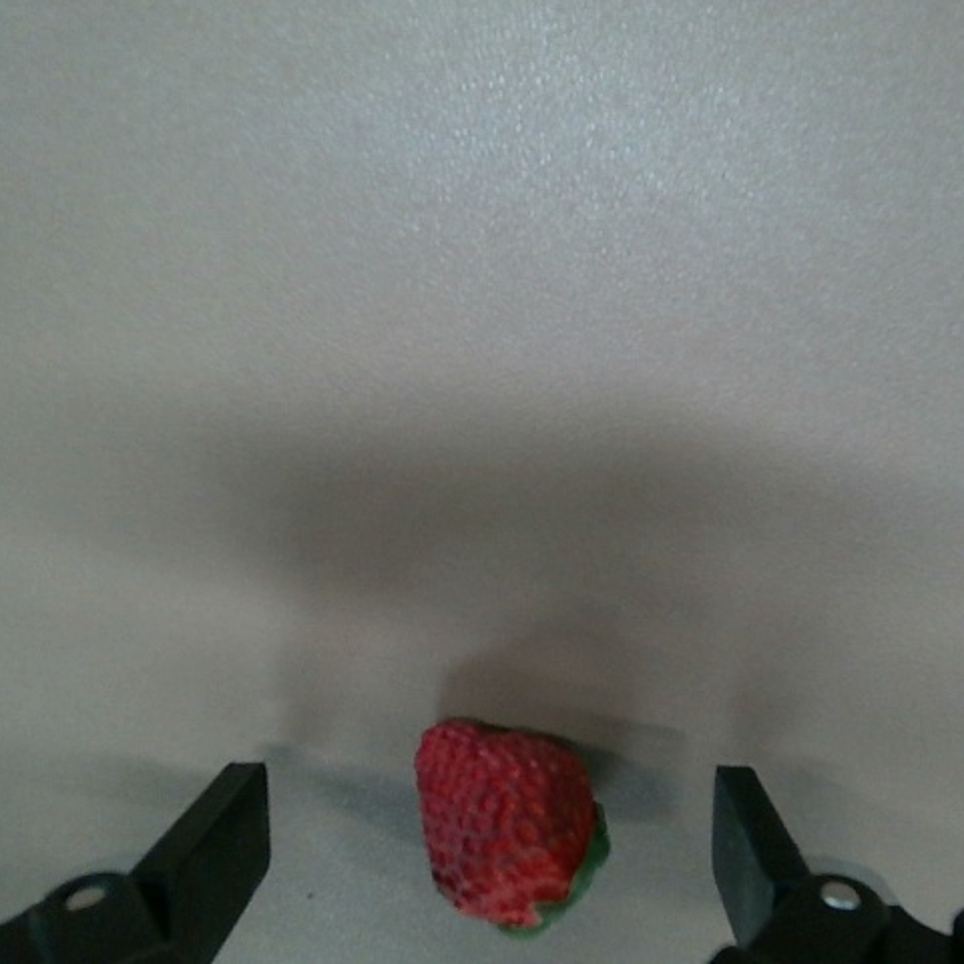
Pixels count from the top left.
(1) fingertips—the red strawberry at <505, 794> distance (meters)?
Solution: approximately 0.032 meters
